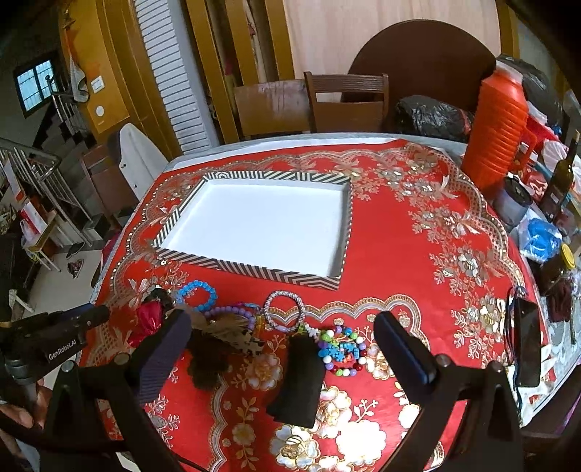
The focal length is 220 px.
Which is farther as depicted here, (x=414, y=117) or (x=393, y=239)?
(x=414, y=117)

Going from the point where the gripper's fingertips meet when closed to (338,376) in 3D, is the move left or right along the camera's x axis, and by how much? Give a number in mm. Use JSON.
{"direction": "right", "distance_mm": 68}

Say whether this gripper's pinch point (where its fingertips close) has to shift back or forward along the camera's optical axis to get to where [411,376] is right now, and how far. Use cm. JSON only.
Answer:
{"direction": "back", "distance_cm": 6.4}

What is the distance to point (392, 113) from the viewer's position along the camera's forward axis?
2.522ft

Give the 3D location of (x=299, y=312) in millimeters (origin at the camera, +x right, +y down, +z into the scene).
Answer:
(25, 86, 289)

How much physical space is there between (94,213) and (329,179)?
2.532 meters

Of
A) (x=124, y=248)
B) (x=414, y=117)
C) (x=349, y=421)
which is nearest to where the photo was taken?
(x=349, y=421)

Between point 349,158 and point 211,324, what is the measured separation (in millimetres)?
486

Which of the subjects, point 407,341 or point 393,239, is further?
point 393,239

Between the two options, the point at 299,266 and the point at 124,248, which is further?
the point at 124,248

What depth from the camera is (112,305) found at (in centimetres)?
33.0

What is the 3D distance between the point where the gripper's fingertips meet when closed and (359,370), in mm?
169

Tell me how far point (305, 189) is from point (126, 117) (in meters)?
1.131

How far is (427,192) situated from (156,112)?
4.204 ft

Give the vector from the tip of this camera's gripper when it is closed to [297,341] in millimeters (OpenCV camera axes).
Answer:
(18, 71, 111)

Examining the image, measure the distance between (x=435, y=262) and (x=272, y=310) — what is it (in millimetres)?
272

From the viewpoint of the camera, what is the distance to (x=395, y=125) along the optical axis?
78.3 centimetres

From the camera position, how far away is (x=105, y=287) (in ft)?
1.185

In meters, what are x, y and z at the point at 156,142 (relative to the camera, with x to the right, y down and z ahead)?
(-0.704, -0.599, 1.013)

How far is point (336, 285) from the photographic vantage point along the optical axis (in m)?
0.285

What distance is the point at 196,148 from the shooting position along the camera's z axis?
114.4cm

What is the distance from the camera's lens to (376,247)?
337mm

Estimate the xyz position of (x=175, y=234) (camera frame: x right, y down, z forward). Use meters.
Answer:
(-0.213, -0.028, 0.416)

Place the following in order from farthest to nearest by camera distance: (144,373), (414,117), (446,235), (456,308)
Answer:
(414,117), (446,235), (456,308), (144,373)

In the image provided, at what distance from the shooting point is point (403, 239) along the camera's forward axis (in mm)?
338

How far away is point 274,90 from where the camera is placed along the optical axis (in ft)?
2.788

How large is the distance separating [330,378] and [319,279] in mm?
127
